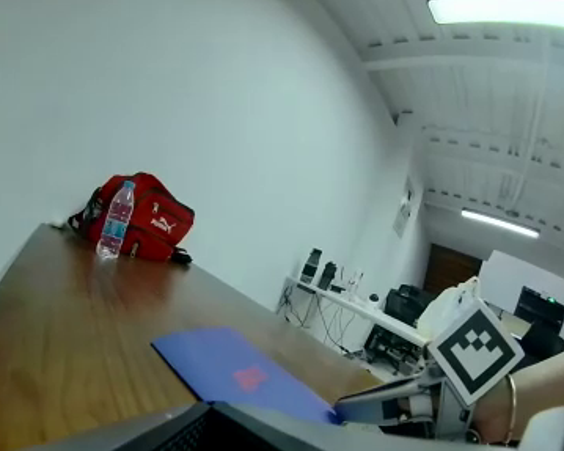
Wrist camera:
> For this image, determine the depth of pixel (76, 333). [mm]
171 millimeters.
> Given 510 millimeters, is pixel (165, 157) nearer the camera than that?
No.
> What's the straight distance from pixel (76, 333) over to pixel (25, 366)? [mm]
79 millimeters.
